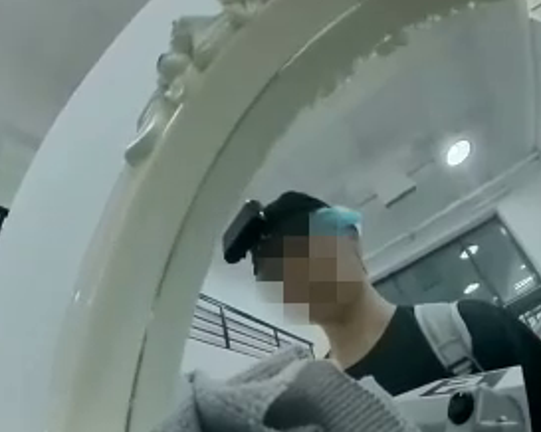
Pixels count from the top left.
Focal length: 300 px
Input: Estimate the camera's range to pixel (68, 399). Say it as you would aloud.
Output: eleven centimetres
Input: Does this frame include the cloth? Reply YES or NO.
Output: YES
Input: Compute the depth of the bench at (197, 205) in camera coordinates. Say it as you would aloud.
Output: not in frame
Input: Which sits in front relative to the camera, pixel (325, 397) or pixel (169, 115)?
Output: pixel (325, 397)
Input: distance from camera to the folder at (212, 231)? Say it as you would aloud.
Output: not in frame
